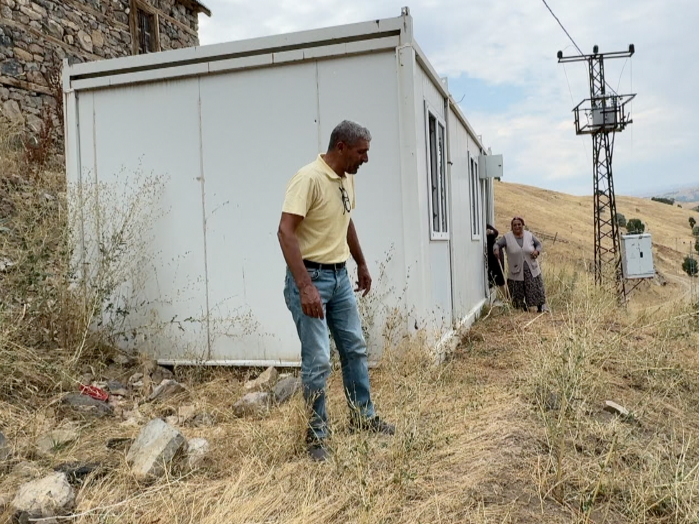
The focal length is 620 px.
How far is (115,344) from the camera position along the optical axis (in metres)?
5.96

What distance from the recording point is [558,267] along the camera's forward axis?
13240 mm

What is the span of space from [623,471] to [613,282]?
6.31 meters

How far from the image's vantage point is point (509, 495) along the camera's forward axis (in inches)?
111

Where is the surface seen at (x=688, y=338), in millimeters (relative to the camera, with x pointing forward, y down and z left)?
(6654, 837, -3695)

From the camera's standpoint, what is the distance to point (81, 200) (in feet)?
19.4

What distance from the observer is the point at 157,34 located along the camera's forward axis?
1438 centimetres

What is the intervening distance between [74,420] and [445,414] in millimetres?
2535

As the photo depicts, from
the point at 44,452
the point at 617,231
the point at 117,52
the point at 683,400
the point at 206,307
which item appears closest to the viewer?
the point at 44,452

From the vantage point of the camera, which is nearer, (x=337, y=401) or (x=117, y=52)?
(x=337, y=401)

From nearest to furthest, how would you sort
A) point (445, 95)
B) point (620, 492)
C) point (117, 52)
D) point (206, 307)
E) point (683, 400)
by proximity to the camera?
point (620, 492)
point (683, 400)
point (206, 307)
point (445, 95)
point (117, 52)

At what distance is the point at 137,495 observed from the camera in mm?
3034

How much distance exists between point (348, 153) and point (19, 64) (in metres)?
9.58

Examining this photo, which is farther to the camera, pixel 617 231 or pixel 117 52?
pixel 617 231

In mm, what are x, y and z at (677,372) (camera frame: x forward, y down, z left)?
(5338, 966, -2866)

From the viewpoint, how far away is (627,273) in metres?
15.2

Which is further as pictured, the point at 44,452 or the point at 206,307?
the point at 206,307

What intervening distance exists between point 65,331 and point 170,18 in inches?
464

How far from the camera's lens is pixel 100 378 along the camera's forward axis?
531 cm

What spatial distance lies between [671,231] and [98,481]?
212ft

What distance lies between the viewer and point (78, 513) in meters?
2.85

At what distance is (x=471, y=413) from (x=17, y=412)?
3070 millimetres

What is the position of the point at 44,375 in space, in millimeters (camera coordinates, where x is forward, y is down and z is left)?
(4819, 870, 2334)
